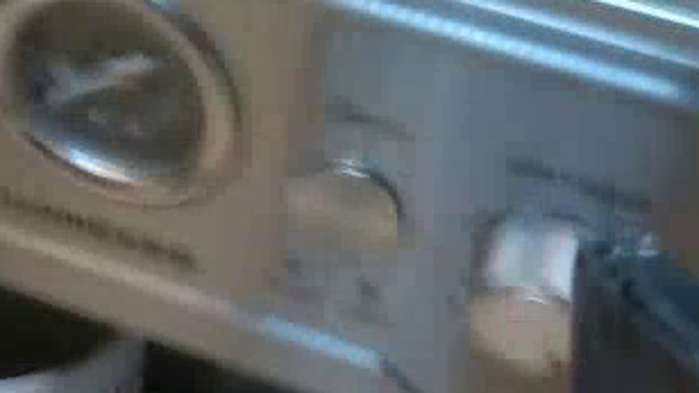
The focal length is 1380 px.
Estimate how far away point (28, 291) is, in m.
0.266
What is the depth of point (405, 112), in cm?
21.0
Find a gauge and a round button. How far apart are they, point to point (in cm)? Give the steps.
Gauge: at (91, 64), depth ≈ 22.8 cm
Round button: at (343, 203), depth ≈ 22.4 cm
Gap in the image plane ≈ 4.7 cm
Depth gap = 22.8 - 22.4 = 0.4 cm
Straight-line distance = √(gap in the image plane² + depth gap²) = √(4.7² + 0.4²) = 4.7 cm
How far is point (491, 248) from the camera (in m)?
0.216
